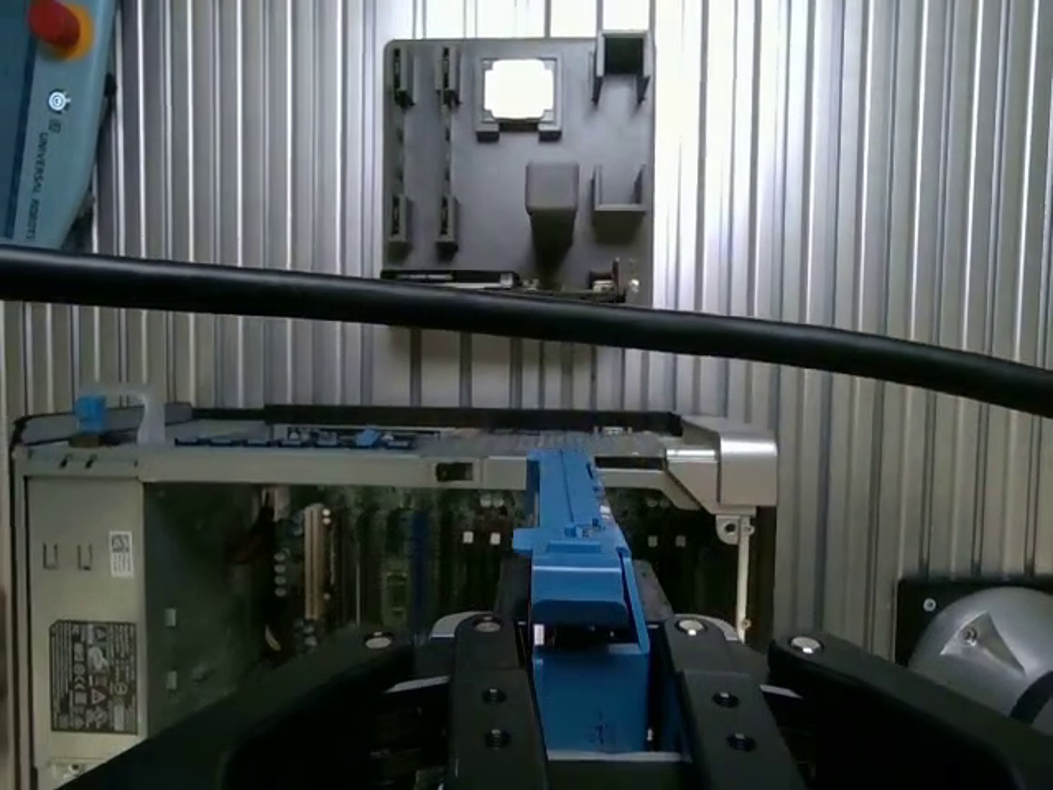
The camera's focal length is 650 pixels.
the square silver processor chip depth from viewpoint (cm) = 47.5
object width the square silver processor chip (cm) = 5.1
